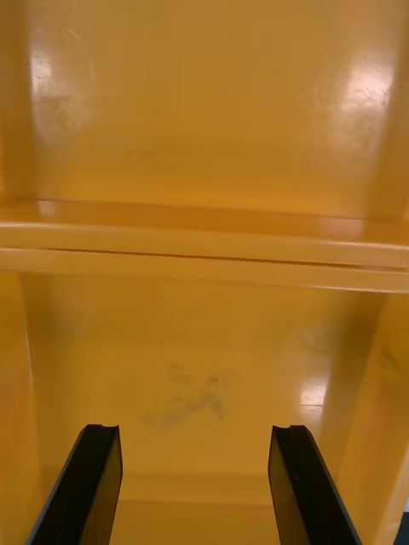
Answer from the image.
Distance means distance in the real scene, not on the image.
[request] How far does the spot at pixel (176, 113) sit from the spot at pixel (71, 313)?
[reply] 7 in.
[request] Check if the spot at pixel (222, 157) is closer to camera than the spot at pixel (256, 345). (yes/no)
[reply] Yes.
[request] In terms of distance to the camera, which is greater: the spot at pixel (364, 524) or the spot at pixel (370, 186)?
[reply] The spot at pixel (364, 524).
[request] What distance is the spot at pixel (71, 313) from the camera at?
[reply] 11 in.
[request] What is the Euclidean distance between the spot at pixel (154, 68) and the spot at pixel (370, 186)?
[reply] 7 in.
